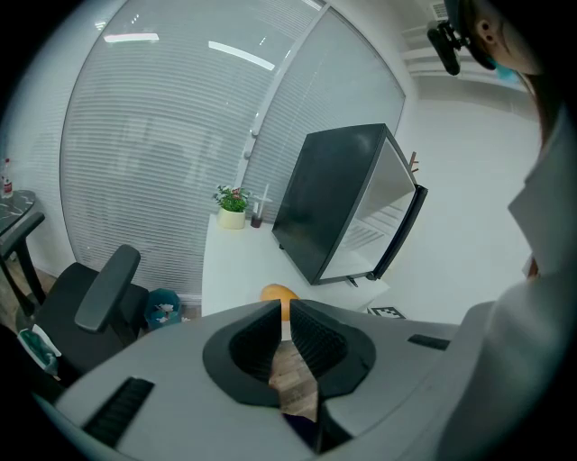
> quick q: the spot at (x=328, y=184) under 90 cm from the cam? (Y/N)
Y
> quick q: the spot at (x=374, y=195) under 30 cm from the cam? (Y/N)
N
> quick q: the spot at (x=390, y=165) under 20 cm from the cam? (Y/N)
N
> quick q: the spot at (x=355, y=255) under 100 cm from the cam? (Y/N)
Y
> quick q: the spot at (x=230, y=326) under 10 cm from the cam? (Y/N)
Y
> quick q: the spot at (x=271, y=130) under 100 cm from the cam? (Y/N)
Y
